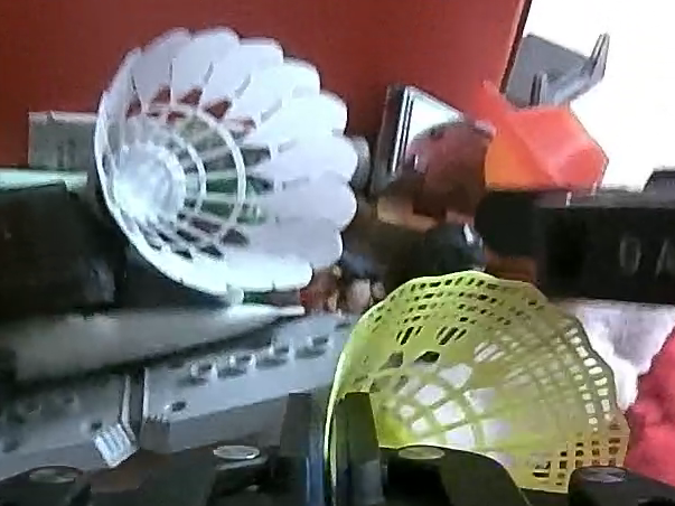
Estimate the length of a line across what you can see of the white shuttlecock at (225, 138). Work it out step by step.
Real size ≈ 6.4 cm
Endpoints: (225, 29), (225, 293)
Apparent size = 293 − 29 = 264 px
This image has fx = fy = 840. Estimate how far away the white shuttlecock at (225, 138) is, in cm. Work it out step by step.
Distance = focal length × real size ÷ apparent size = 840 × 6.4 ÷ 264 = 20.4 cm
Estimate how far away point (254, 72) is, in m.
0.207
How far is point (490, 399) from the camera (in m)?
0.158
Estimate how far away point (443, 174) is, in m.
0.272
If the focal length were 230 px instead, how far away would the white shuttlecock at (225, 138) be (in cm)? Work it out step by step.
Distance = focal length × real size ÷ apparent size = 230 × 6.4 ÷ 264 = 5.6 cm
